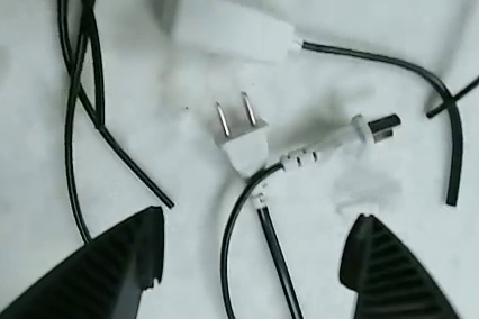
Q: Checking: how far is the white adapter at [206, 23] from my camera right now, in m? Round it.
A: The depth is 0.19 meters.
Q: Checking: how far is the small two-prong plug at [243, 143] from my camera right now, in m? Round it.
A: The depth is 0.22 meters.
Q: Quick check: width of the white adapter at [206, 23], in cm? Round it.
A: About 2 centimeters, judging by the image.
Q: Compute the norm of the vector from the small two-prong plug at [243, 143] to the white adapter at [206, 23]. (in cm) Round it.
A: About 6 centimeters apart.
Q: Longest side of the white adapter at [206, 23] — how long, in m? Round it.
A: I'd guess 0.06 meters.
